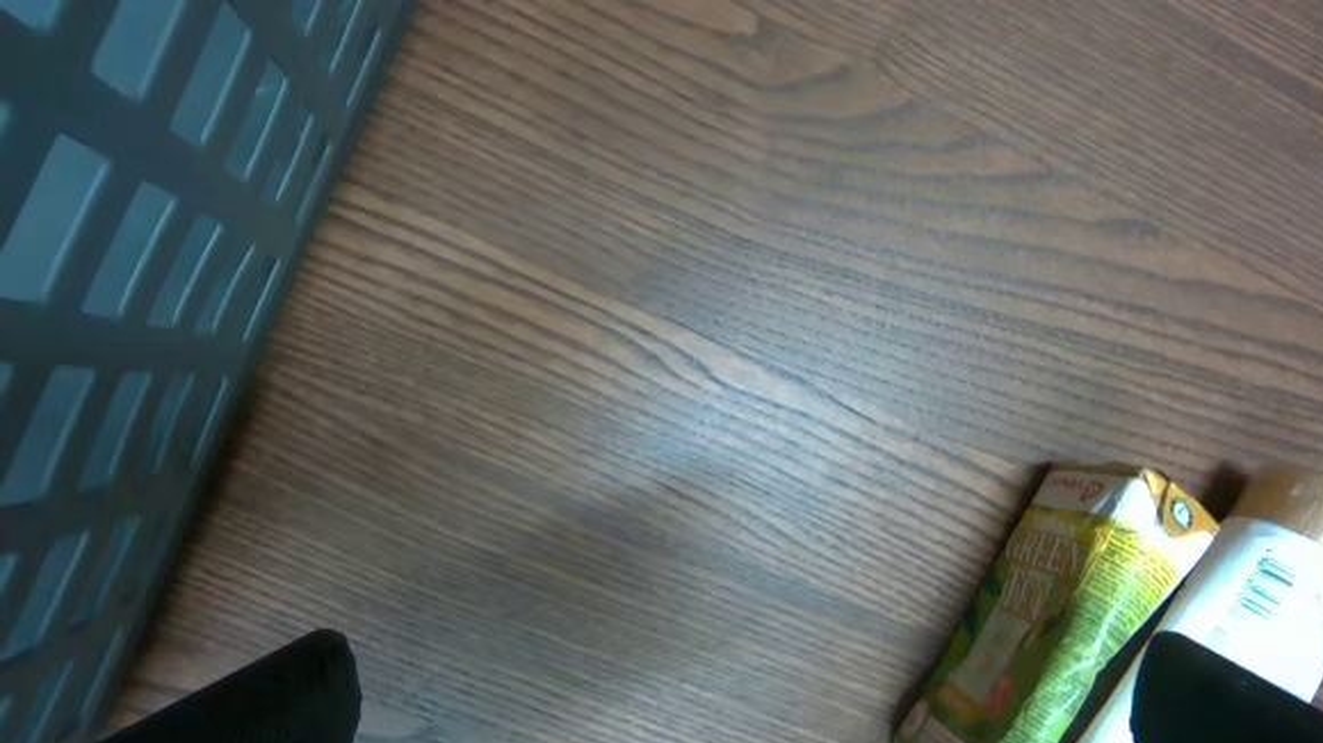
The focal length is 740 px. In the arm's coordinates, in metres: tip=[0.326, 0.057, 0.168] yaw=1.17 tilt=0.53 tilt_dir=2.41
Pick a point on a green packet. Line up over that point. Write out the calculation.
Green packet: at (1112, 534)
Going straight down, the gripper lands at: (641, 525)
Gap right in the image ≈ 0.152 m
Gap up in the image ≈ 0.001 m
Image right, in the arm's axes = (cos(yaw), sin(yaw)) = (cos(1.17), sin(1.17)) = (0.390, 0.921)
Image up, in the arm's axes = (-sin(yaw), cos(yaw)) = (-0.921, 0.390)
Move = gap right × image right + gap up × image up = 0.152 × (0.390, 0.921) + 0.001 × (-0.921, 0.390) = (0.058, 0.140) m
New position = tip + move = (0.326, 0.057) + (0.058, 0.140) = (0.384, 0.197) m
Distance to move = √(0.058² + 0.140²) = 0.152 m
Already lined up (within 0.02 m)? 0.152 ≥ 0.02, so no
